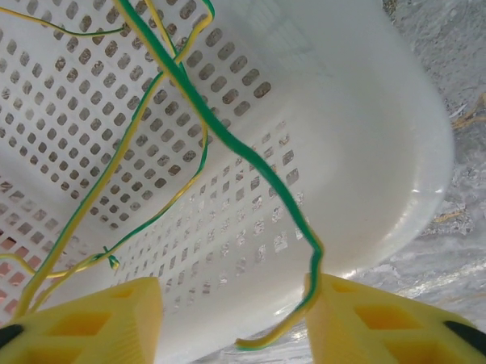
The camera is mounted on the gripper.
The gripper must shift which way to line up with the white basket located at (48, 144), left or right?
[A] right [B] left
B
From the tips of the fingers, how far forward along the approach axis is the white basket?
[A] 139 mm [B] 245 mm [C] 431 mm [D] 759 mm
A
